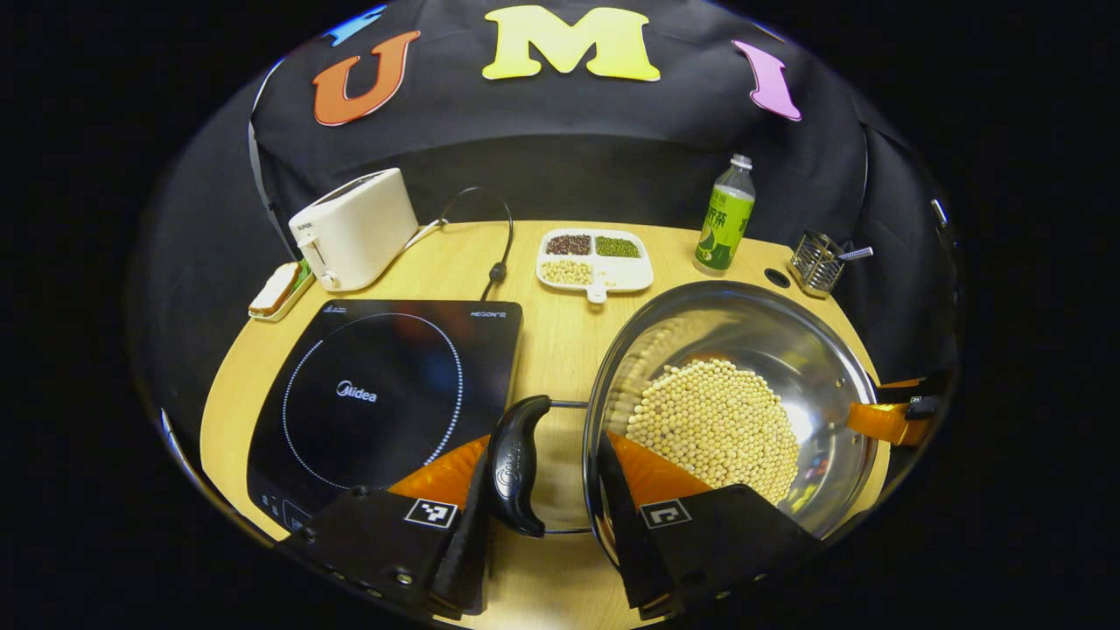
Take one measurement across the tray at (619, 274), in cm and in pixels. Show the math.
True span: about 15.4 cm
Opposite edges: (536, 262), (651, 269)
Span in pixels = sqrt((651 - 536)^2 + (269 - 262)^2) = 115 px
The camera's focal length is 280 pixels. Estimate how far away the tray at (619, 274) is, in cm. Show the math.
Depth = focal length * true span / span in pixels = 280 * 15.4 / 115 = 37.5 cm
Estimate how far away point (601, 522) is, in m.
0.079
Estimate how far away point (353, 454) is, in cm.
13.9
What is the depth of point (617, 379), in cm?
16.2
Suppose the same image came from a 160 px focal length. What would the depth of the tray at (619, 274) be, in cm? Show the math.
Depth = focal length * true span / span in pixels = 160 * 15.4 / 115 = 21.4 cm
